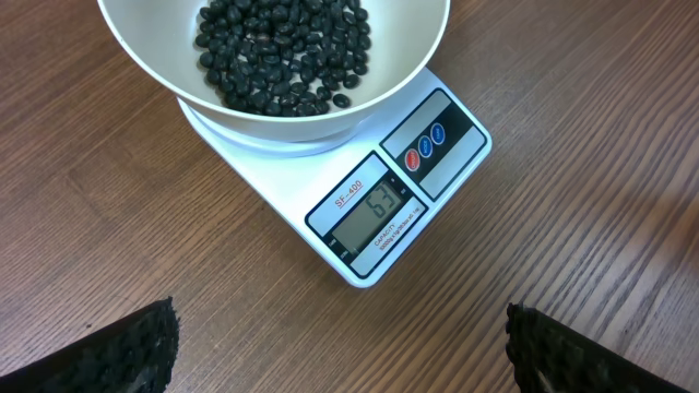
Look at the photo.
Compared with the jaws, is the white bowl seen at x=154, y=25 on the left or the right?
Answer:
left
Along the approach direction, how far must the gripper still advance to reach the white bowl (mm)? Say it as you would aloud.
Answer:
one hundred thirty-nine millimetres
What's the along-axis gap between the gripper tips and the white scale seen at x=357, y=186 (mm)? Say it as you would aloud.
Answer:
one hundred forty-four millimetres
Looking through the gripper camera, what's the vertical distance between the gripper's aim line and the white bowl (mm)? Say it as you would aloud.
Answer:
up by seventy-two millimetres
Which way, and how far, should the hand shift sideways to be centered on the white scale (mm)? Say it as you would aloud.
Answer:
right by five millimetres
